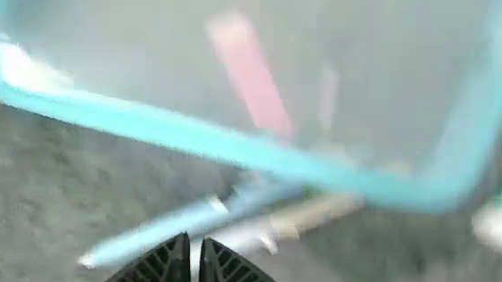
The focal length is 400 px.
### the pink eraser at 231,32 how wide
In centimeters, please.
1.9 centimeters

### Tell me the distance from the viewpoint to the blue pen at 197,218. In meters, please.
0.200 meters

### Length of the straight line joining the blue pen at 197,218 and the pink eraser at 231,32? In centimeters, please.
9.0 centimeters

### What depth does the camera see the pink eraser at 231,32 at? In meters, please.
0.188 meters

